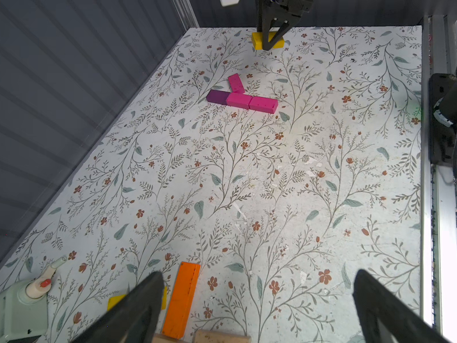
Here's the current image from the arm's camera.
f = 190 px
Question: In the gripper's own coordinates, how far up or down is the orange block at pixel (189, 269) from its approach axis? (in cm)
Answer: 17.5 cm down

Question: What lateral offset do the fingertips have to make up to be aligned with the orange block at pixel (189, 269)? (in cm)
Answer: 10.4 cm to the left

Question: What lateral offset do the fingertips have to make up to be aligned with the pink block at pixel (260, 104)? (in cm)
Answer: 0.7 cm to the right

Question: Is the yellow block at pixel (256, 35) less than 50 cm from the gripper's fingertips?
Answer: yes

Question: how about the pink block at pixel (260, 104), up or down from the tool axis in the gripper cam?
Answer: up

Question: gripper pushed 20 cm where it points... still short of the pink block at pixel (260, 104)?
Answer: yes

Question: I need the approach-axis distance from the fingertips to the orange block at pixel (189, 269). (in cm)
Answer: approximately 13.9 cm

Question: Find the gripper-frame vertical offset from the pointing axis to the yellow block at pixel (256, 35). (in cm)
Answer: 13.7 cm up

